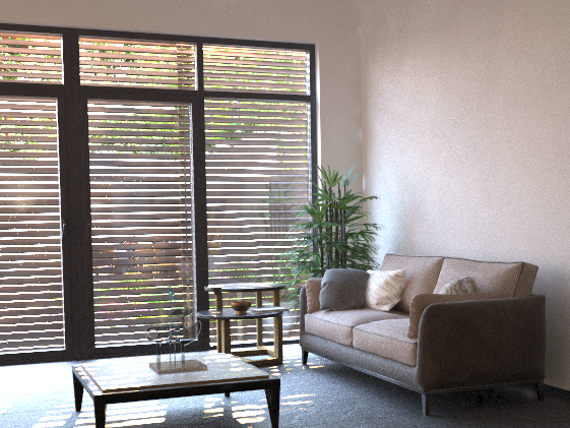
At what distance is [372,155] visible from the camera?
8683 millimetres

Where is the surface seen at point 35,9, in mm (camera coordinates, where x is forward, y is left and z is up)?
(7939, 2103, 1721)

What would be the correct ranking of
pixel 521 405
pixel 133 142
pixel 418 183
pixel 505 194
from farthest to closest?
pixel 133 142
pixel 418 183
pixel 505 194
pixel 521 405

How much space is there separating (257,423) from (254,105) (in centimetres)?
409

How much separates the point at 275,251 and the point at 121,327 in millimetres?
1625

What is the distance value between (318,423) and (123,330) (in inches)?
136

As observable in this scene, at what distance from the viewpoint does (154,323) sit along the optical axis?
27.6 ft

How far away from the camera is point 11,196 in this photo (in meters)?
8.02

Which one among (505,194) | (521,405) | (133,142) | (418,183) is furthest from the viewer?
(133,142)

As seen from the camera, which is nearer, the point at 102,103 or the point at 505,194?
the point at 505,194

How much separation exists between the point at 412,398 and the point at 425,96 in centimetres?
283

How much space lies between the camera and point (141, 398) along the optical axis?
495 centimetres

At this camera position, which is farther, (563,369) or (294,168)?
(294,168)

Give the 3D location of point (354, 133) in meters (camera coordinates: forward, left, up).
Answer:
(8.88, -0.68, 0.79)

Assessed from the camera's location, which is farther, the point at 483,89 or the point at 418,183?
the point at 418,183

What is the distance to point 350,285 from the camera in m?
7.12

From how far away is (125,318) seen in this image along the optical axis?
27.3ft

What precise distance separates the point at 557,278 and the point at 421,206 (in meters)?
2.02

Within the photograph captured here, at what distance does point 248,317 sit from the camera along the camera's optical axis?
727cm

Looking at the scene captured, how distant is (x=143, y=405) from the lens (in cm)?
600

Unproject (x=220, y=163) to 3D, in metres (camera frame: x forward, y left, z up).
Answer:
(8.62, 0.60, 0.48)

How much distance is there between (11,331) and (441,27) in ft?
14.7

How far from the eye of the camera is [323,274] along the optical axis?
8076 mm
